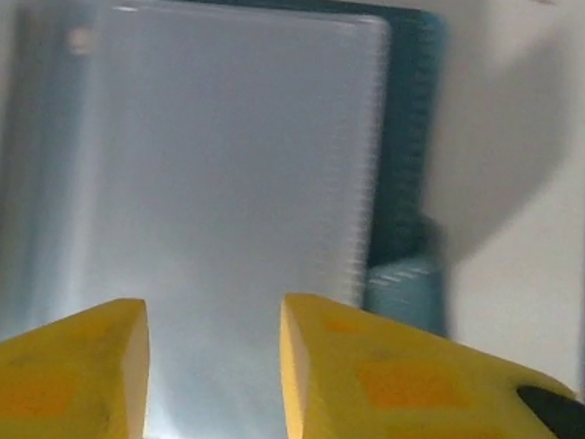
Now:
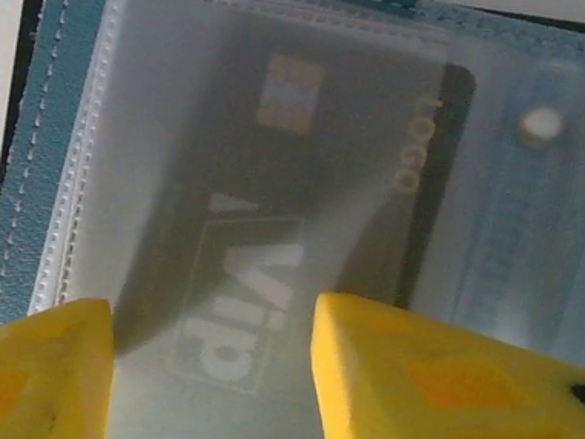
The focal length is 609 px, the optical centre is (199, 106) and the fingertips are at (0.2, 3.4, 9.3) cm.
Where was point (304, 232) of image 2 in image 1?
out of view
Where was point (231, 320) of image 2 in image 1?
out of view
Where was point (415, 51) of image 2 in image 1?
out of view
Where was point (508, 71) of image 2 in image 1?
[55, 5]
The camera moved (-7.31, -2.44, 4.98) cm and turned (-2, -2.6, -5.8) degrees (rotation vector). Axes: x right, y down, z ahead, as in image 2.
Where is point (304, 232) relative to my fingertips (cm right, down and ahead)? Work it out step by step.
Match in image 1: out of view, so can't triangulate
Depth by eye ≈ 9.8 cm
Right of the camera = (x − centre x) × depth ÷ focal length = (304 − 199) × 9.8 ÷ 609 = 1.7 cm
Down from the camera = (y − centre y) × depth ÷ focal length = (232 − 106) × 9.8 ÷ 609 = 2.0 cm
Offset = (right, down, depth) − fingertips = (1.7, 2.0, 9.8) − (0.2, 3.4, 9.3) = (1.5, -1.4, 0.5) cm
Would closing now pinch that exact spot? maybe
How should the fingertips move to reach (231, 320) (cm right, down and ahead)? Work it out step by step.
Match in image 1: out of view, so can't triangulate
Depth by eye ≈ 10.1 cm
Right of the camera = (x − centre x) × depth ÷ focal length = (231 − 199) × 10.1 ÷ 609 = 0.5 cm
Down from the camera = (y − centre y) × depth ÷ focal length = (320 − 106) × 10.1 ÷ 609 = 3.5 cm
Offset = (right, down, depth) − fingertips = (0.5, 3.5, 10.1) − (0.2, 3.4, 9.3) = (0.3, 0.1, 0.8) cm
Would closing now pinch that exact spot? maybe
